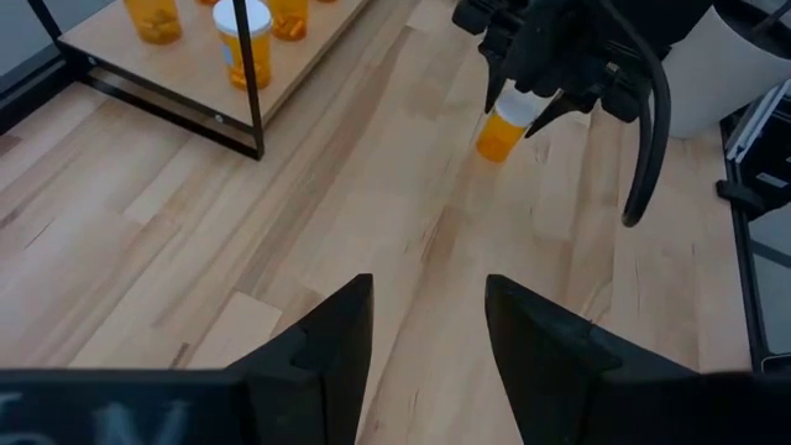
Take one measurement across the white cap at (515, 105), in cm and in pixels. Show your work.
Real size ≈ 4.1 cm
Edges: (501, 94), (533, 119)
Apparent size = √((533 - 501)² + (119 - 94)²) = 41 px
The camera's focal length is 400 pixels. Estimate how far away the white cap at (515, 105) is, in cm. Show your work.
Depth = focal length · real size / apparent size = 400 · 4.1 / 41 = 40.0 cm
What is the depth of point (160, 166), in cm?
36.4
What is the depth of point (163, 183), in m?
0.356
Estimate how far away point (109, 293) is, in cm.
30.2
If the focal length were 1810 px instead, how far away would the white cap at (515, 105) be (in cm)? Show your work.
Depth = focal length · real size / apparent size = 1810 · 4.1 / 41 = 181.0 cm
